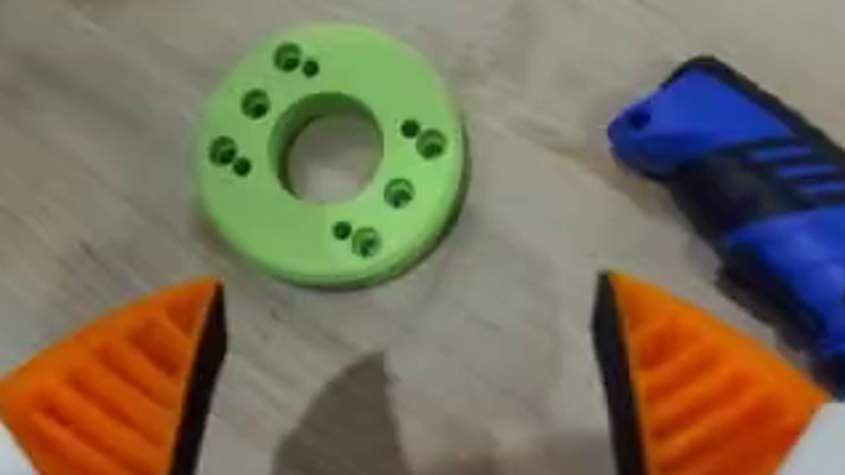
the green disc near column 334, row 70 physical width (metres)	0.089
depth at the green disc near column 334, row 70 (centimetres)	32.5
